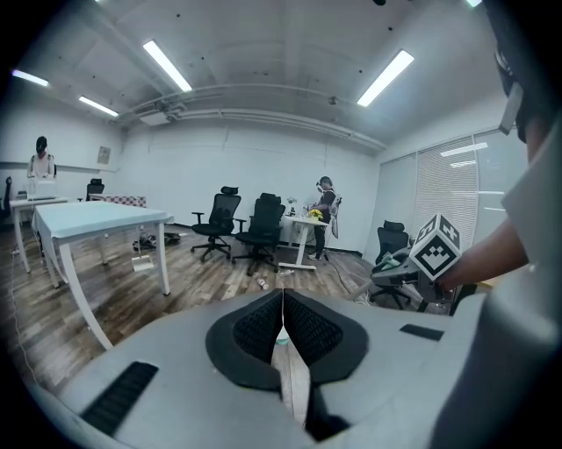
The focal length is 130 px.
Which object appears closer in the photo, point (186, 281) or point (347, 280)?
point (186, 281)

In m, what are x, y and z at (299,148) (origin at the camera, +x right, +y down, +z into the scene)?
(0.384, -1.758, 2.822)

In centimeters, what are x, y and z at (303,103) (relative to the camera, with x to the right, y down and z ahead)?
(45.4, -263.7, 226.7)

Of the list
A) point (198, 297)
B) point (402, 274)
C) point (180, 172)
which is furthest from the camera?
point (180, 172)

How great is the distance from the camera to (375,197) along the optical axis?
2990 mm

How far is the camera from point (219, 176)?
9.276 ft

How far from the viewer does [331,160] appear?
2873 millimetres

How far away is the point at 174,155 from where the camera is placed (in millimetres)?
2683

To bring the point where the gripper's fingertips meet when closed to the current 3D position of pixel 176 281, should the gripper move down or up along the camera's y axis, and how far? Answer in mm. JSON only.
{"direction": "down", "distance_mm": 549}

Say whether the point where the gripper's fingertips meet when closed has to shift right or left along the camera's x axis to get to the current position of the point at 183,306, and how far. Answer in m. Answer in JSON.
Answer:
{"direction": "left", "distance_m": 0.829}

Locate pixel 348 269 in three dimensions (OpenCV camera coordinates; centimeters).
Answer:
(119.8, 83.2, 220.8)

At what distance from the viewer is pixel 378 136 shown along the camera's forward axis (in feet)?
8.21

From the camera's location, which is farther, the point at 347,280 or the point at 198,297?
the point at 347,280

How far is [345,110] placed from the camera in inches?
85.62

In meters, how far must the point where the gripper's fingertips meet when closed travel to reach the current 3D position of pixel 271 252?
2.44

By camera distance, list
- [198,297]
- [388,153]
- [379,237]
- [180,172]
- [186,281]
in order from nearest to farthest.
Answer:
[198,297] → [186,281] → [379,237] → [388,153] → [180,172]

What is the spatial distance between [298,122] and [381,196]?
8.179 ft

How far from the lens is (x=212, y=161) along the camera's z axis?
9.103 feet

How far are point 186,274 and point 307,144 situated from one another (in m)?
3.37

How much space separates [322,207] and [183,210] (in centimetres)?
327.0

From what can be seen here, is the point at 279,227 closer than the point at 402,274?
No

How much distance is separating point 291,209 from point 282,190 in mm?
559

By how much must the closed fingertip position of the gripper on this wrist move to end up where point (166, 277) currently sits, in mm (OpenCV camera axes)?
(-1019, 413, 783)

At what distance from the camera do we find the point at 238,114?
223.6cm

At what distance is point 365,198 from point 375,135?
1.64m

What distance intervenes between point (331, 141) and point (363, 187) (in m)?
1.37

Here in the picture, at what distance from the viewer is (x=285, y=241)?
3089mm
